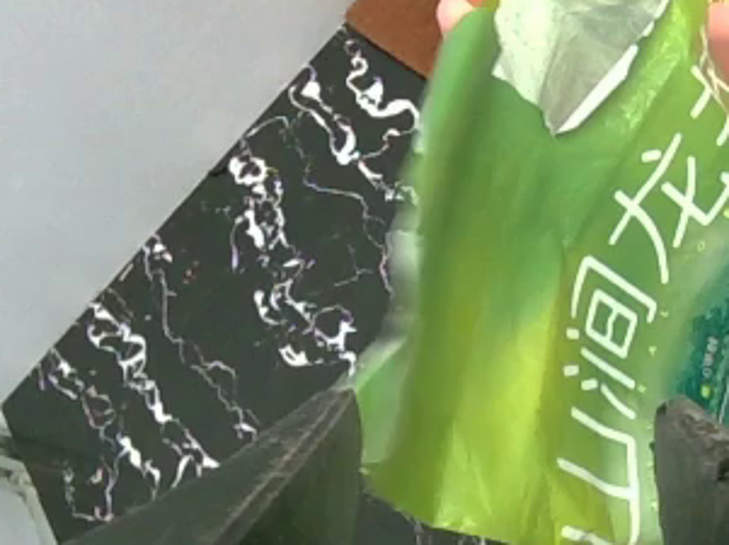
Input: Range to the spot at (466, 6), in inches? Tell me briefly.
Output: The range from the camera to the spot at (466, 6) is 16.9 in.
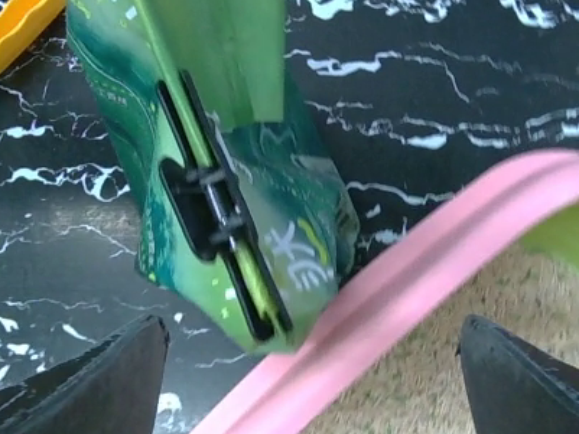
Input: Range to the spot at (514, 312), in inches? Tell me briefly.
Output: The range from the camera to the spot at (514, 312) is 13.9 in.
